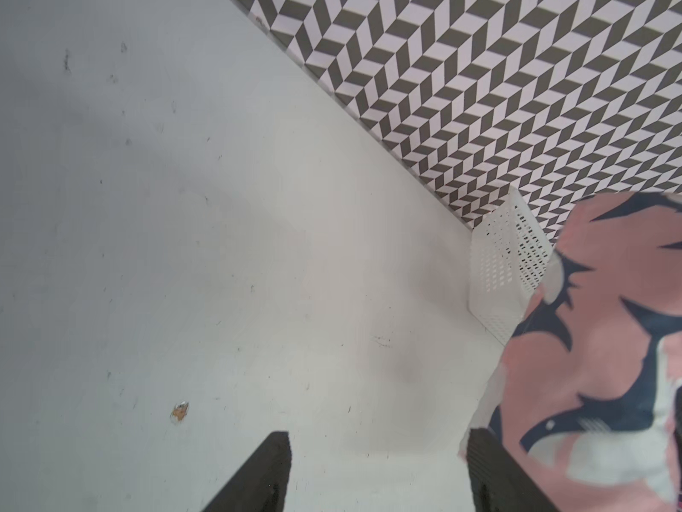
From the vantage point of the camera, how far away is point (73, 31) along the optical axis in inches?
9.00

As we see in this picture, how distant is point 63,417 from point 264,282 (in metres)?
0.15

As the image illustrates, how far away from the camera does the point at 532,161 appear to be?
0.49 meters

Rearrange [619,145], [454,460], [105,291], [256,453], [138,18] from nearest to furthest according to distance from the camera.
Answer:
[256,453]
[105,291]
[138,18]
[454,460]
[619,145]

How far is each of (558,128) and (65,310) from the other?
59.9cm

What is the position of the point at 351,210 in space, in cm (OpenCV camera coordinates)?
(1.6, -5.5, 38.1)

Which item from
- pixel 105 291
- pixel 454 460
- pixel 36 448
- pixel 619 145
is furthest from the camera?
pixel 619 145

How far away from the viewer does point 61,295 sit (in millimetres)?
176

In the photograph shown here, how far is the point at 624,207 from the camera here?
0.731 feet

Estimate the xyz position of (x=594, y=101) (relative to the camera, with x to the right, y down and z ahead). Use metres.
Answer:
(0.356, -0.202, 0.391)

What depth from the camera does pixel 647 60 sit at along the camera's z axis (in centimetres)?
34.3

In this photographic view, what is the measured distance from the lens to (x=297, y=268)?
0.973 ft

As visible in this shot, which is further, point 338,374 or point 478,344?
point 478,344

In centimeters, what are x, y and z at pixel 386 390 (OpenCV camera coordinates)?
(5.4, 14.7, 32.7)

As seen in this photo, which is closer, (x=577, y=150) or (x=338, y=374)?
(x=338, y=374)

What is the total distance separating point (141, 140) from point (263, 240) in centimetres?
11.9

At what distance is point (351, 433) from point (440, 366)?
188 mm

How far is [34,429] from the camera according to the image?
15.4 cm

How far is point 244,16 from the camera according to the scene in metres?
0.36

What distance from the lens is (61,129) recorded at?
0.20 metres

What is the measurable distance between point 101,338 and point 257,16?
1.229 ft

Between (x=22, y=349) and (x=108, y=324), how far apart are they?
0.04 meters

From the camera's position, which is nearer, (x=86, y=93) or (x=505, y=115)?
(x=86, y=93)
